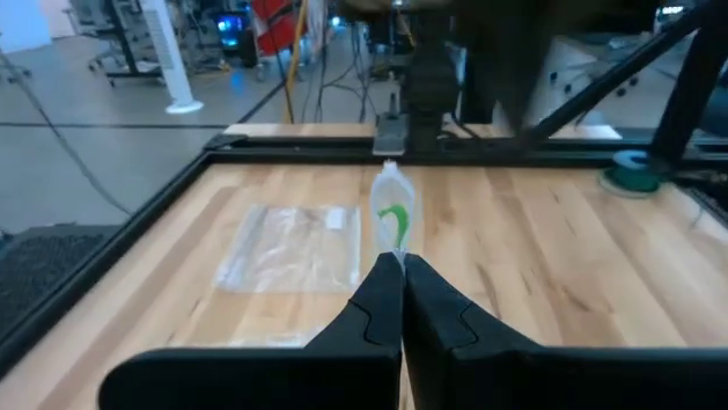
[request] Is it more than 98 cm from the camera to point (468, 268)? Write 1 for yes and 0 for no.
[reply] 0
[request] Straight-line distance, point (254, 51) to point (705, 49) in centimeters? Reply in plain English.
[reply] I'd say 398.0 cm.
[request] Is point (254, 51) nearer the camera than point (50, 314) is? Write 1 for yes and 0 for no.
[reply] 0
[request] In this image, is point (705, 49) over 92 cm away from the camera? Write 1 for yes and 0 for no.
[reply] 0
